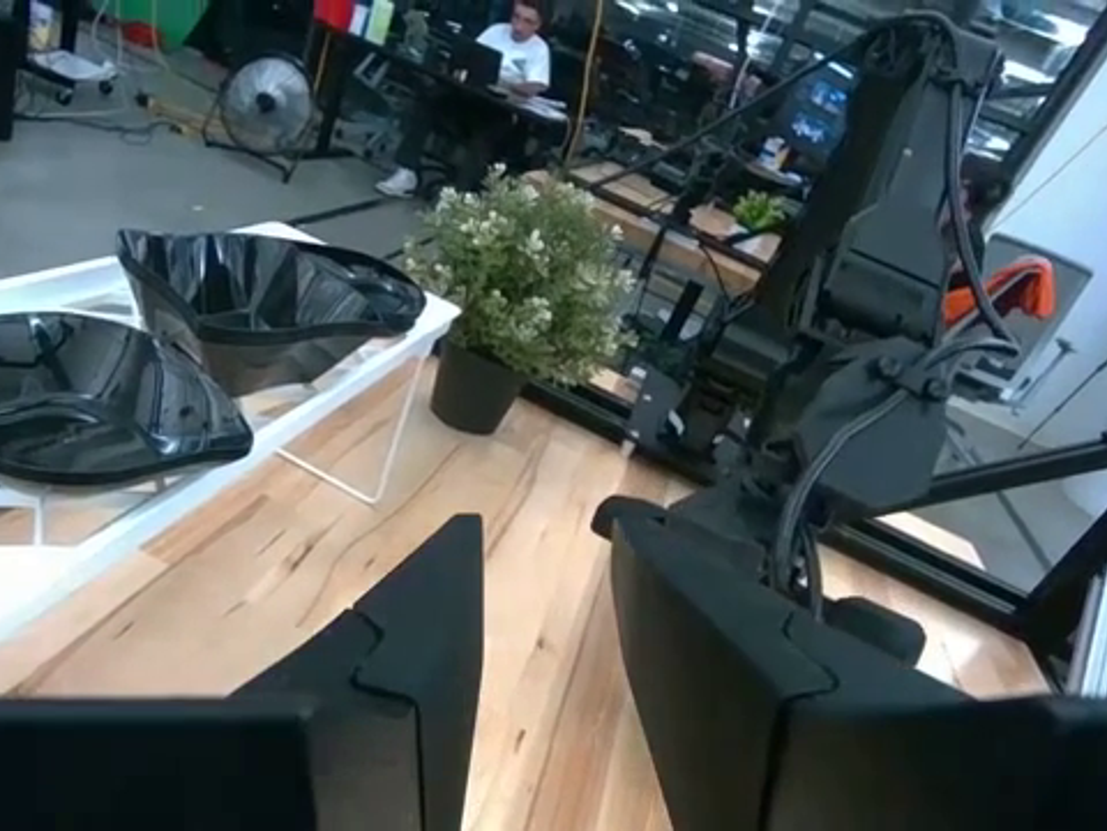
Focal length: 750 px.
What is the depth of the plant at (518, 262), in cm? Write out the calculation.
Actual size ≈ 17.5 cm
Edge pixels: (474, 194), (592, 375)
Size in pixels = √((592 − 474)² + (375 − 194)²) = 216 px
Depth = focal length × actual size ÷ size in pixels = 750 × 17.5 ÷ 216 = 60.8 cm
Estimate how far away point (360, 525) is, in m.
0.52
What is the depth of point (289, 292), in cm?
37.1
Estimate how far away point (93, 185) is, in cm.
309.6
